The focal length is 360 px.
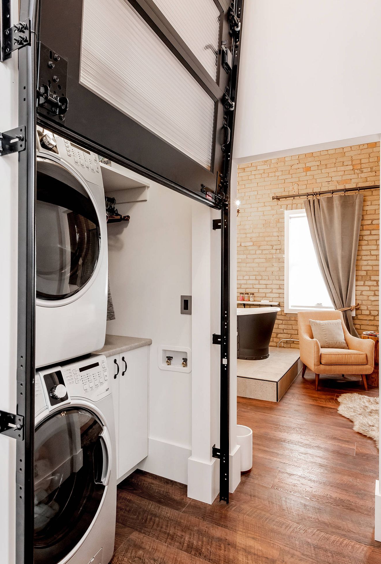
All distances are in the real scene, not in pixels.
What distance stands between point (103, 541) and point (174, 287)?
4.52ft

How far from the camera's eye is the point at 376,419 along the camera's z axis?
3261mm

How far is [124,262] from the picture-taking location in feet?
8.31

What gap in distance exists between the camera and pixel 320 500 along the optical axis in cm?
213

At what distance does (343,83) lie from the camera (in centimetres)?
190

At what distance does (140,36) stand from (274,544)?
91.3 inches

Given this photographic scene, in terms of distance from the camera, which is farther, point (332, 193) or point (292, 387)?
point (332, 193)

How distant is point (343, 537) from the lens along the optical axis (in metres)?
1.82

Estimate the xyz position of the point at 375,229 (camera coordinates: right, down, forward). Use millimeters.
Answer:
(2534, -723, 4962)

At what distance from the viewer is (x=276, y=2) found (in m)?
2.10

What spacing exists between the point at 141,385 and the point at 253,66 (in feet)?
6.85

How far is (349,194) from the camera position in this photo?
5.10 metres

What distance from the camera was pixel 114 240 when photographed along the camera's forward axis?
8.42 ft

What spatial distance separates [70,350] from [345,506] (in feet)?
6.01

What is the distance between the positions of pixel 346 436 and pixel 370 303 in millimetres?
2566

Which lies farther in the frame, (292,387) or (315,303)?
(315,303)

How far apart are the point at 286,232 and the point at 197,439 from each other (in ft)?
13.5

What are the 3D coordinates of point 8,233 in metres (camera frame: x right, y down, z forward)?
(-0.47, -0.13, 0.92)

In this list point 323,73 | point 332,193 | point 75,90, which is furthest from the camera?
point 332,193

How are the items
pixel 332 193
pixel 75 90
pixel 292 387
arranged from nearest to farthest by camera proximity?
pixel 75 90
pixel 292 387
pixel 332 193

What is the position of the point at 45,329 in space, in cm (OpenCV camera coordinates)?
(-54, 18, 132)

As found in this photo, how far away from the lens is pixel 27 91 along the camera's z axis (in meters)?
0.89

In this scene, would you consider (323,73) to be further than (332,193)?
No
